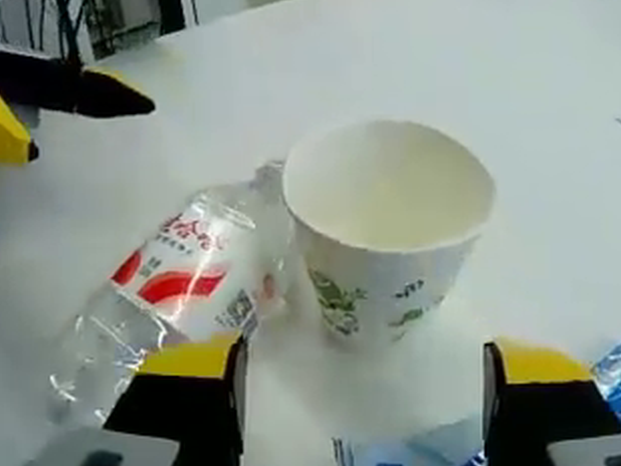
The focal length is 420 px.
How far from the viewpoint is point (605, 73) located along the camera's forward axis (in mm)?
354

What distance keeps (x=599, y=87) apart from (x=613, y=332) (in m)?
0.292

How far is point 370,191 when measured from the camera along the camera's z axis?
0.158 m

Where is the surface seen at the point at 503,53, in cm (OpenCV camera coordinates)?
(20.5, -18.7, 38.7)

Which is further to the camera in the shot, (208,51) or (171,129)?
(208,51)

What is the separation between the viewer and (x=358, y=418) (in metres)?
0.161

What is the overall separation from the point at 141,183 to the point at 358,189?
0.565ft

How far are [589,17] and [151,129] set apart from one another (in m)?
0.641

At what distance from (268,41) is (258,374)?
366 mm

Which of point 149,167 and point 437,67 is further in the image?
point 437,67

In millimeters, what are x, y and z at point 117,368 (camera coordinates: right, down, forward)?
(-68, 50, 134)

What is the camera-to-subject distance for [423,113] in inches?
12.09

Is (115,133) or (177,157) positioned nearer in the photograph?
(177,157)

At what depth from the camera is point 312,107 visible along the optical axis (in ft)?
1.053

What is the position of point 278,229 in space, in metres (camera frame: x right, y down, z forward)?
(-0.013, -0.001, 0.171)

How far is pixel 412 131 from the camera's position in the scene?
6.21 inches

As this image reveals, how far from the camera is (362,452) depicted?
5.02 inches

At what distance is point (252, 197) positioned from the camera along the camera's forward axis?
0.594 ft

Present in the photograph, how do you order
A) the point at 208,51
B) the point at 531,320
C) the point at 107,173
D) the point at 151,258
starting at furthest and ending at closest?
the point at 208,51
the point at 107,173
the point at 531,320
the point at 151,258

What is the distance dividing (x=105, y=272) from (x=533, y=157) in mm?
284

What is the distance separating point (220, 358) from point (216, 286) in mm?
50

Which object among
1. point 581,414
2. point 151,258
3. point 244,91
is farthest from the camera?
point 244,91

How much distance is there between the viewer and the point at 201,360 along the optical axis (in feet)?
0.321
